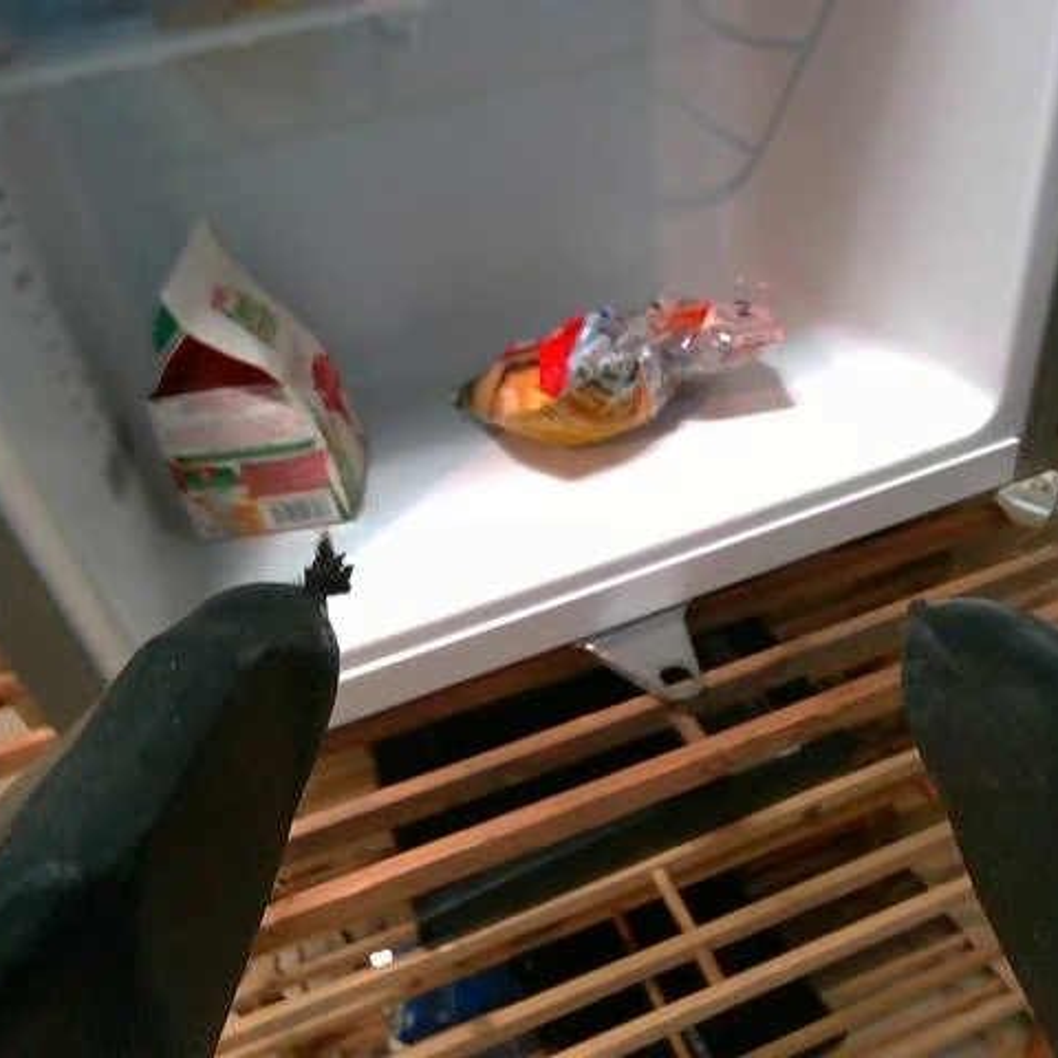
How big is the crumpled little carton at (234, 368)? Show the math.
True span ≈ 12.2 cm
Edge pixels: (189, 239), (291, 530)
Span in the image = √((291 − 189)² + (530 − 239)²) = 308 px
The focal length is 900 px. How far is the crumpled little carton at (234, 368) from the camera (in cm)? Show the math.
Depth = focal length × true span / span in the image = 900 × 12.2 / 308 = 35.6 cm
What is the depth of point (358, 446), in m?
0.41
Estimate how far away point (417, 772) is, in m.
0.35
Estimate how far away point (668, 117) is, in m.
0.47
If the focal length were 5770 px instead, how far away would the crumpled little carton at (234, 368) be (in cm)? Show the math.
Depth = focal length × true span / span in the image = 5770 × 12.2 / 308 = 228.6 cm
